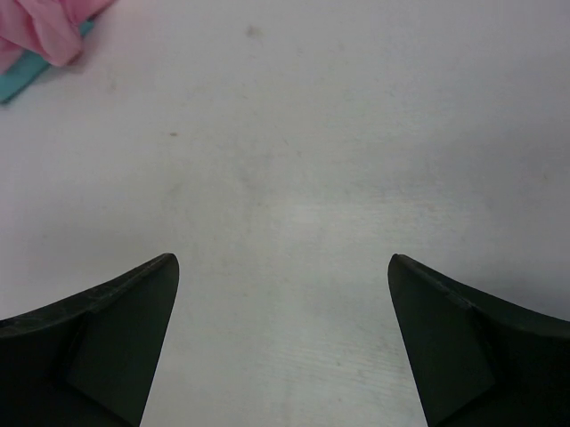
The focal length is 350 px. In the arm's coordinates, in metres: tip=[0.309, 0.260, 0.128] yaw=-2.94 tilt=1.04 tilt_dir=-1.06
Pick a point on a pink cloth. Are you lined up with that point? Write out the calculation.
Pink cloth: at (42, 27)
Going straight down, the gripper lands at: (357, 252)
Gap right in the image ≈ -0.344 m
Gap up in the image ≈ 0.250 m
Image right, in the arm's axes = (cos(yaw), sin(yaw)) = (cos(-2.94), sin(-2.94)) = (-0.980, -0.200)
Image up, in the arm's axes = (-sin(yaw), cos(yaw)) = (0.200, -0.980)
Move = gap right × image right + gap up × image up = -0.344 × (-0.980, -0.200) + 0.250 × (0.200, -0.980) = (0.387, -0.176) m
Target = tip + move = (0.309, 0.260) + (0.387, -0.176) = (0.696, 0.084) m
Distance to move = √(0.387² + (-0.176)²) = 0.425 m
Lined up (within 0.02 m)? 0.425 ≥ 0.02, so no
